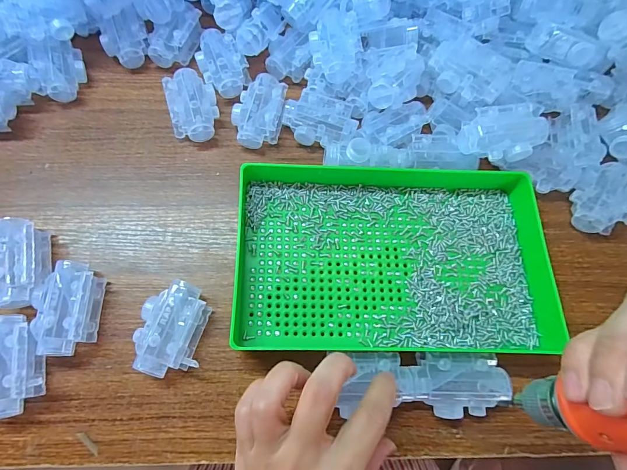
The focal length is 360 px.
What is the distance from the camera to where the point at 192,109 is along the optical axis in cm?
31.9

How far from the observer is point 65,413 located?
0.254 meters

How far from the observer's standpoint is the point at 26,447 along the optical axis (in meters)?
0.243

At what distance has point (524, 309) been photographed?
306 millimetres

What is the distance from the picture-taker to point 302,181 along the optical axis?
32.2 cm

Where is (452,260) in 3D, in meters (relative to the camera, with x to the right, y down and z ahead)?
(0.116, 0.022, 0.315)

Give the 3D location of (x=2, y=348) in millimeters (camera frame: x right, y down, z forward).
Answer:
(-218, 79, 238)

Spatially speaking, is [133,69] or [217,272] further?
[133,69]

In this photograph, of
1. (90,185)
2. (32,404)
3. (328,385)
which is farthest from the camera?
(90,185)

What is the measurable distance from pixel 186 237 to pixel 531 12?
1.317ft

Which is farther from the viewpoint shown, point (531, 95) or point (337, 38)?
point (531, 95)

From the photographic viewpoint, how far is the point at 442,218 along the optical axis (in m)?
0.327

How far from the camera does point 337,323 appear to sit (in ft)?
0.950

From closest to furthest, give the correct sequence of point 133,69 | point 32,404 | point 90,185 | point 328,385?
point 328,385
point 32,404
point 90,185
point 133,69

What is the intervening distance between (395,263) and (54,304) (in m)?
0.266

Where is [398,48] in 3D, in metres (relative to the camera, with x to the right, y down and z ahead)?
(0.079, -0.176, 0.351)

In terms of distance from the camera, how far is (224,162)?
13.26 inches

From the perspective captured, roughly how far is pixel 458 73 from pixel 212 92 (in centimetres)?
22.7

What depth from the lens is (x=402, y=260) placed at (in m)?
0.311

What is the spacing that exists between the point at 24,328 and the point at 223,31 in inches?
12.36

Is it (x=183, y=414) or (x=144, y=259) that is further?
(x=144, y=259)

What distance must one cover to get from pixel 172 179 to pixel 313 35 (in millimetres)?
186

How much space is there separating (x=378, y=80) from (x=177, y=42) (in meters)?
0.198
